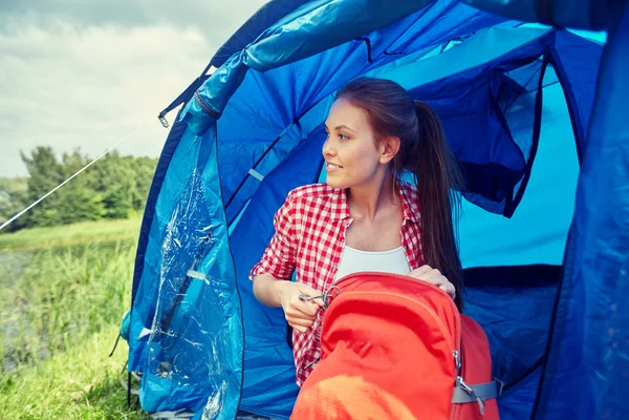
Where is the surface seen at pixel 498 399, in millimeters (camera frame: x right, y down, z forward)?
(528, 543, 1525)

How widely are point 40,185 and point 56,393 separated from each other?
4866 millimetres

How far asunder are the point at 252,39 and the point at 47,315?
2162 millimetres

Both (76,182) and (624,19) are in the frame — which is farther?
(76,182)

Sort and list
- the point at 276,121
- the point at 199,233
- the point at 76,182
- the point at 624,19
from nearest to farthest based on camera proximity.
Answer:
the point at 624,19 < the point at 199,233 < the point at 276,121 < the point at 76,182

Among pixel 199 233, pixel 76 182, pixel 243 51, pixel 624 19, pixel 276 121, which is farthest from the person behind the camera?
pixel 76 182

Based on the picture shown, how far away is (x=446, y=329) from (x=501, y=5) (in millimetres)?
506

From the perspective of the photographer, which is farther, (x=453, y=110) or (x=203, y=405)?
(x=453, y=110)

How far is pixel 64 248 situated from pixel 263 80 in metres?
2.71

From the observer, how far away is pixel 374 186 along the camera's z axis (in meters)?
1.34

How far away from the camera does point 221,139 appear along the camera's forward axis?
1500mm

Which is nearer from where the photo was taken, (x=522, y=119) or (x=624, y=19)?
(x=624, y=19)

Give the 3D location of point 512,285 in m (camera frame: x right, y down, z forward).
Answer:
(0.76, 0.29, 2.03)

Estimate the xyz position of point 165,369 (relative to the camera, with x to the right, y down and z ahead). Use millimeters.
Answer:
(-441, 469, 1570)

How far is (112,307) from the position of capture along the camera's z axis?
290cm

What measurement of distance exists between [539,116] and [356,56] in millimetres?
584

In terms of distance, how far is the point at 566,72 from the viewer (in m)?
1.46

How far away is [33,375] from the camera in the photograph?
2.12m

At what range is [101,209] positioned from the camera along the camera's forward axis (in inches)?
231

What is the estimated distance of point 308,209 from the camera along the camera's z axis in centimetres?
131

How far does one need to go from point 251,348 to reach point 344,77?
936mm

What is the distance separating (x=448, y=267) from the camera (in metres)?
1.30

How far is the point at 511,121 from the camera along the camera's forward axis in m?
1.66
